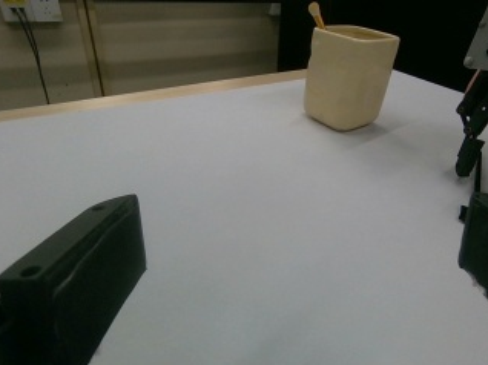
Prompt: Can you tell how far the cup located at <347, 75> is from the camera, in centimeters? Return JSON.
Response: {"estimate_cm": 37.4}

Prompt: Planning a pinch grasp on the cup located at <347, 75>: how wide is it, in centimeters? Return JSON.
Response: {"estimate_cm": 10.2}

